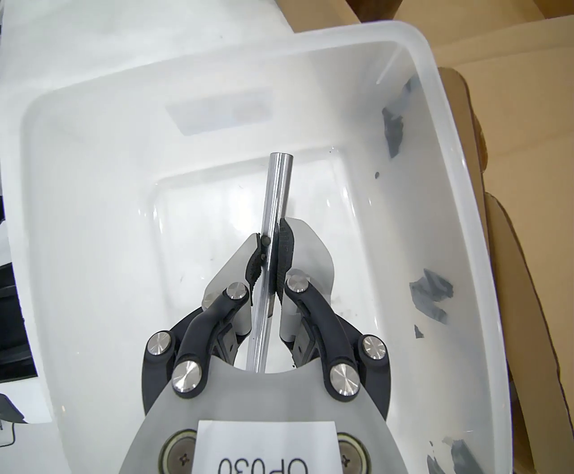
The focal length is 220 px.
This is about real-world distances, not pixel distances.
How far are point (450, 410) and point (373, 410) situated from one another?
12.4 cm

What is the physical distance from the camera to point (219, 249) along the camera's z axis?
18.6 centimetres

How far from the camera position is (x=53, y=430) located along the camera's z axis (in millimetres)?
184

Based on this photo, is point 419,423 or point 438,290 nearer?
point 438,290

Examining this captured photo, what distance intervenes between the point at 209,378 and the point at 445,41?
1.077 feet

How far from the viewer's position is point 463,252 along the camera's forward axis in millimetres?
98

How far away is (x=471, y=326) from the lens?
0.101 m

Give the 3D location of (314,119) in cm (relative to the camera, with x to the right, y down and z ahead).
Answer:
(3.2, -9.1, 16.8)

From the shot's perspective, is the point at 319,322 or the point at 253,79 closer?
the point at 319,322

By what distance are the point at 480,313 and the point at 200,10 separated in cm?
33.9

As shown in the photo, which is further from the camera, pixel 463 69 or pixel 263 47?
pixel 463 69

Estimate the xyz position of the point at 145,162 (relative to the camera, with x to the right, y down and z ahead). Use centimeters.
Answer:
(-10.6, -6.1, 17.9)

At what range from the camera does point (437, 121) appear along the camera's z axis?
0.314ft

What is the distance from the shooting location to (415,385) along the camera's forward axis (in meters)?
0.161

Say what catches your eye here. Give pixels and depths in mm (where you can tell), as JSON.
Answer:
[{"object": "long shiny steel rod", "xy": [278, 197], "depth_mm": 126}, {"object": "clear plastic bin", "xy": [89, 178]}]

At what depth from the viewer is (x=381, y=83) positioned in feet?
0.389

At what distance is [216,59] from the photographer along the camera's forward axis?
0.104 metres

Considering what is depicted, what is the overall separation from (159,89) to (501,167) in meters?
0.223
